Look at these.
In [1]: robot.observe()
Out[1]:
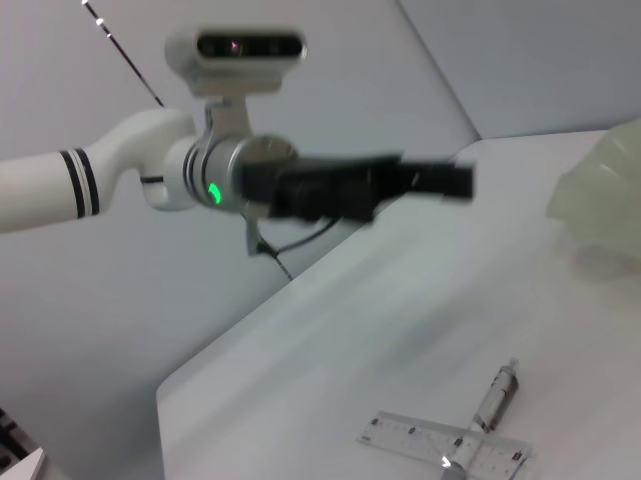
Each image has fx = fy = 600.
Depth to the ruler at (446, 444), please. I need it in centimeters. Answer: around 40 cm
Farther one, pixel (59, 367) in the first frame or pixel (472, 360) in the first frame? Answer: pixel (59, 367) in the first frame
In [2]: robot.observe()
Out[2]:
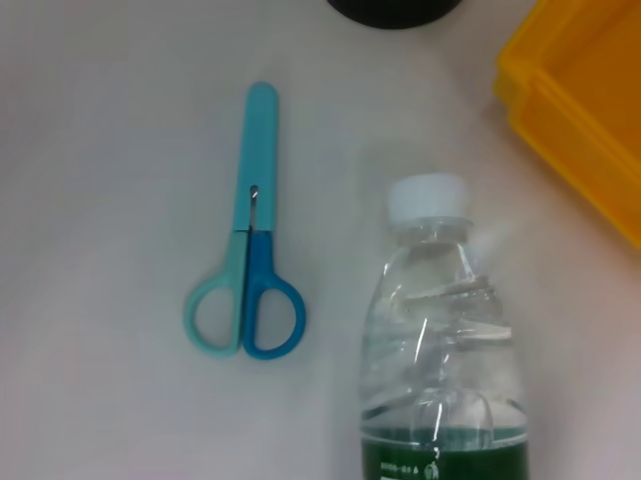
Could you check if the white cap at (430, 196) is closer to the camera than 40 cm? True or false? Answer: true
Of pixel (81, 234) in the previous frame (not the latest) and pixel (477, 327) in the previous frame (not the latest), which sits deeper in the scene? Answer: pixel (81, 234) in the previous frame (not the latest)
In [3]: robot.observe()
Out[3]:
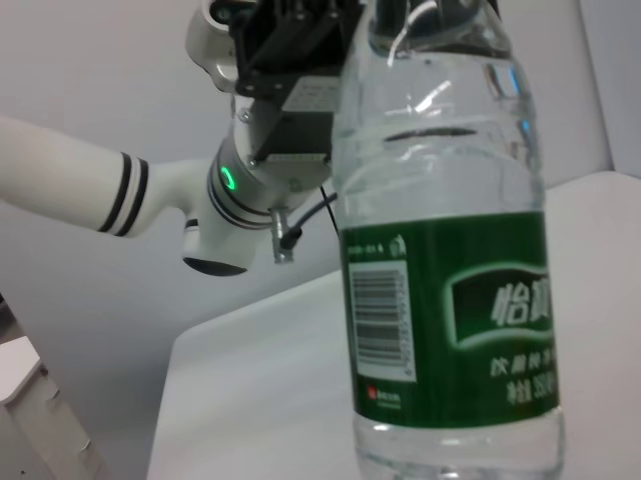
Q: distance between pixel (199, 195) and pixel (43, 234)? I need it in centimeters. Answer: around 38 cm
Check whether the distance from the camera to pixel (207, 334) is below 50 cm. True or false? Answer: false
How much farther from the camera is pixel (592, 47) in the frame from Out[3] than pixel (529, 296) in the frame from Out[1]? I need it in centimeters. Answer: 24 cm
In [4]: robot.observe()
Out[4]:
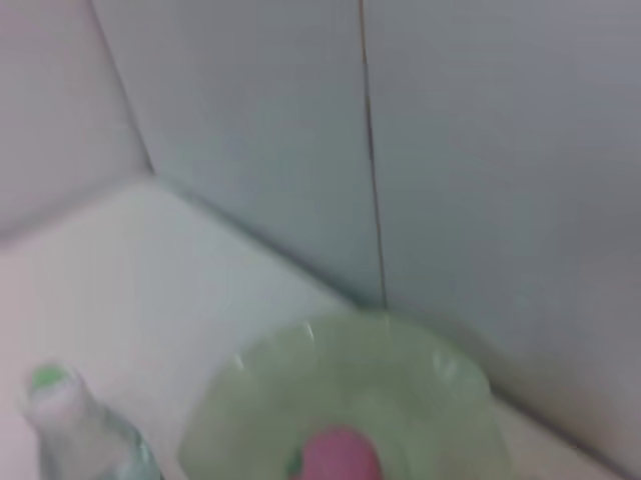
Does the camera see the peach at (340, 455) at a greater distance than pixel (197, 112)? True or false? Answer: false
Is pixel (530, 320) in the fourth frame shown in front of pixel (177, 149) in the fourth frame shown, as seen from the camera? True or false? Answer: true
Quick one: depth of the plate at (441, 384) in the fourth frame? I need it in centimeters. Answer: around 44 cm
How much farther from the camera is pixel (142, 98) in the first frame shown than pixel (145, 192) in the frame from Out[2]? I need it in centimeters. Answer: 52 cm
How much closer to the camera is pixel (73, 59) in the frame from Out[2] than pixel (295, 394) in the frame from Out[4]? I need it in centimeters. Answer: 19 cm
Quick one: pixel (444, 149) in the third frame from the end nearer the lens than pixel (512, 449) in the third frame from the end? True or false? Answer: false
